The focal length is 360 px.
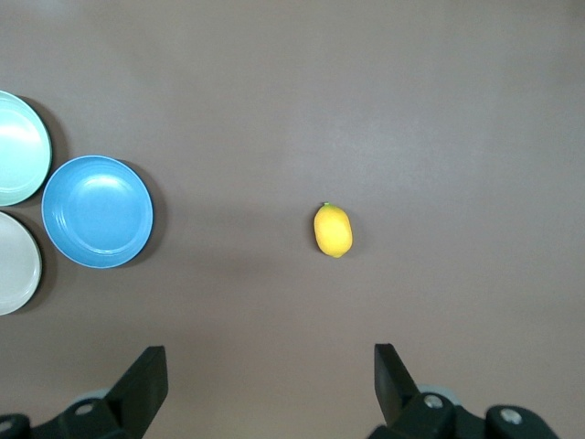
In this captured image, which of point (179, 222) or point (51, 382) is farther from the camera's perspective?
point (51, 382)

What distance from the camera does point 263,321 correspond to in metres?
0.643

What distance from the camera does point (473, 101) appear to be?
0.586 m

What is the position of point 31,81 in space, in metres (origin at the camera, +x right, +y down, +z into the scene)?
(-0.460, -0.243, 0.612)

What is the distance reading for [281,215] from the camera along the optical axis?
2.036ft

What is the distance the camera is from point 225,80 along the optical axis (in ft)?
1.966

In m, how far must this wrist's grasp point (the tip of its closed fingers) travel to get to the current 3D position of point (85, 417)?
0.081

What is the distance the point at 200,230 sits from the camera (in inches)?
24.78

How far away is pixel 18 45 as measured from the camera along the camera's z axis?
1.989ft

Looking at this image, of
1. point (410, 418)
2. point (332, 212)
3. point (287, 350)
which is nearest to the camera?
point (410, 418)

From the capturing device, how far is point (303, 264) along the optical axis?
629mm

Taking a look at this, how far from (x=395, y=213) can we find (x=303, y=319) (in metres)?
0.249

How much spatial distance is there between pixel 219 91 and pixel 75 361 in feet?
1.877

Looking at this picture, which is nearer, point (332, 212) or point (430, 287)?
point (332, 212)

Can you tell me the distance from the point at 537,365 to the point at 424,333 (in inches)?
8.32

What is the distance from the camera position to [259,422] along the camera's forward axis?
66.5 cm

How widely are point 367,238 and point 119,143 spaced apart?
0.467 meters

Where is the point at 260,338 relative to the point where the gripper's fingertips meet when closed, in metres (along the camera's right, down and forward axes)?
(-0.051, 0.156, 0.483)

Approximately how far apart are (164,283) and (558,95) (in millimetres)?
748

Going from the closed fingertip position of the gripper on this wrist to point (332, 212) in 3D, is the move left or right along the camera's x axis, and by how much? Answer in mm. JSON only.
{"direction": "right", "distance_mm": 70}

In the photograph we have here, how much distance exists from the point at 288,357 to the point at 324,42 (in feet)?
1.818

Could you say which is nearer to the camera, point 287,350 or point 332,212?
point 332,212

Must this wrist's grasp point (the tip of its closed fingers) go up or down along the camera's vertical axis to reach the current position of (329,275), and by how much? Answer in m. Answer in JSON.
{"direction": "down", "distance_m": 0.037}

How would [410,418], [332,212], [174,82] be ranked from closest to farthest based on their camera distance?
[410,418], [332,212], [174,82]

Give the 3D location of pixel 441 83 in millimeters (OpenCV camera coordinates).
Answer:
(245, -229, 585)

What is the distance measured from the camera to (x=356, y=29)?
1.907ft

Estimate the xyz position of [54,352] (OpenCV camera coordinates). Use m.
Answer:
(-0.458, 0.251, 0.668)
